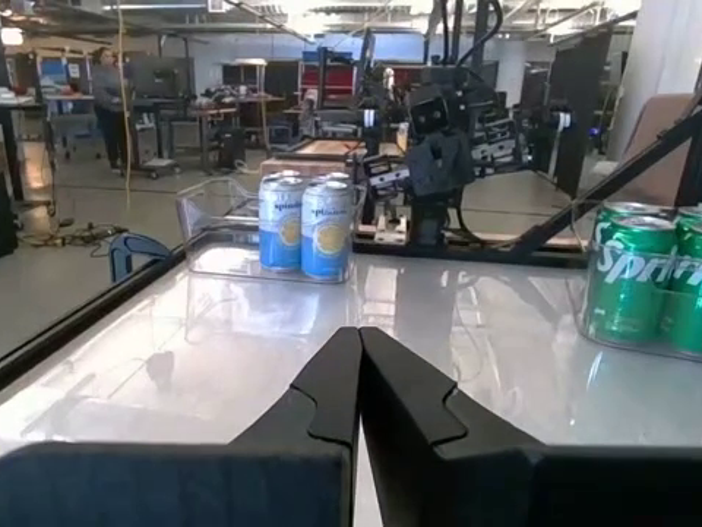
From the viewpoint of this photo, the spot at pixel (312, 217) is 61.2 cm away.
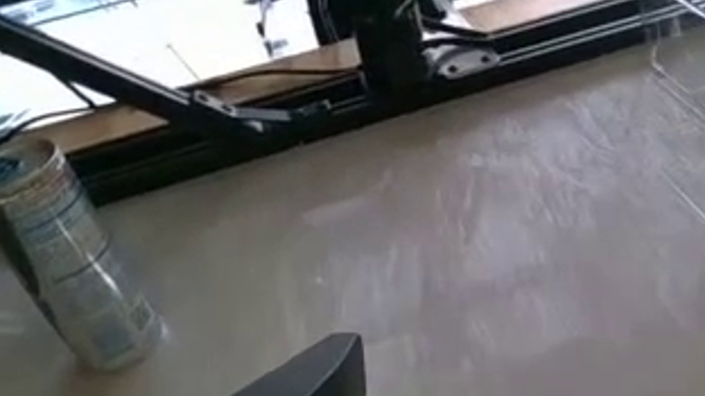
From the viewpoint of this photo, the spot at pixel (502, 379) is 38.4 cm away.
